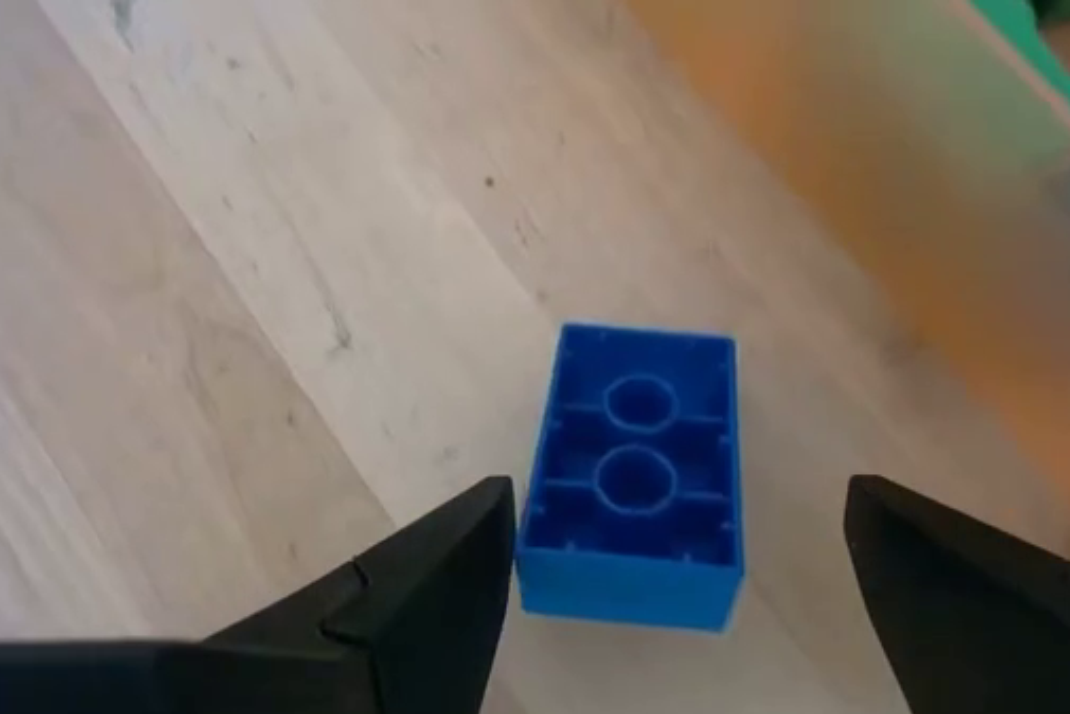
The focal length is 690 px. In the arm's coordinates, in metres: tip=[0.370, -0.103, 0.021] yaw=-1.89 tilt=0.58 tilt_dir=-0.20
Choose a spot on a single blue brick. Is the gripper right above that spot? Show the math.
Single blue brick: pixel (632, 477)
Spot straight below the gripper: (679, 500)
Offset right in the image ≈ -0.008 m
Offset up in the image ≈ 0.004 m
Image right, in the arm's axes = (cos(yaw), sin(yaw)) = (cos(-1.89), sin(-1.89)) = (-0.314, -0.949)
Image up, in the arm's axes = (-sin(yaw), cos(yaw)) = (0.949, -0.314)
Move = offset right × image right + offset up × image up = -0.008 × (-0.314, -0.949) + 0.004 × (0.949, -0.314) = (0.006, 0.006) m
Target = tip + move = (0.370, -0.103) + (0.006, 0.006) = (0.376, -0.097) m
Length of the move = √(0.006² + 0.006²) = 0.008 m
Lined up (within 0.02 m)? 0.008 < 0.02, so yes
